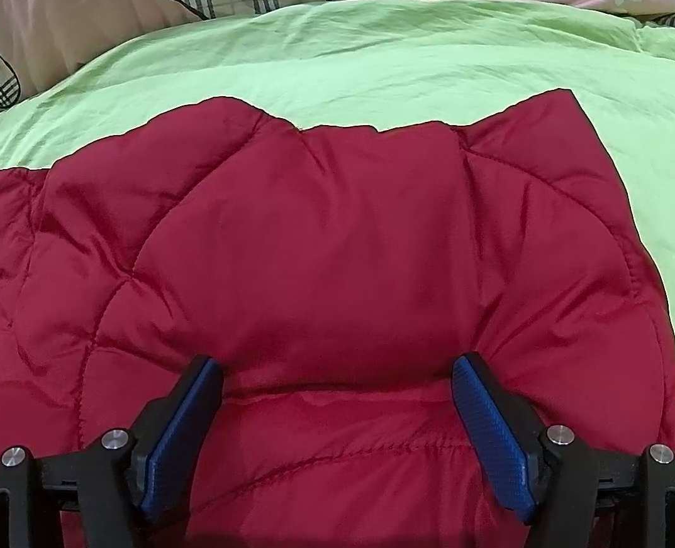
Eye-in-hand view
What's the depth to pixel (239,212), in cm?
Around 12.6 centimeters.
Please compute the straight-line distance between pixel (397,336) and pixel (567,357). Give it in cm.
Around 5.2 centimeters.
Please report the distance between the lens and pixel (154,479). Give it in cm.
Around 6.3 centimeters.
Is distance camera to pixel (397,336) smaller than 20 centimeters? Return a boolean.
True
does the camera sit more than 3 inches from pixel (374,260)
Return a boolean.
True
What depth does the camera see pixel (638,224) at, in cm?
Around 16.9 centimeters.
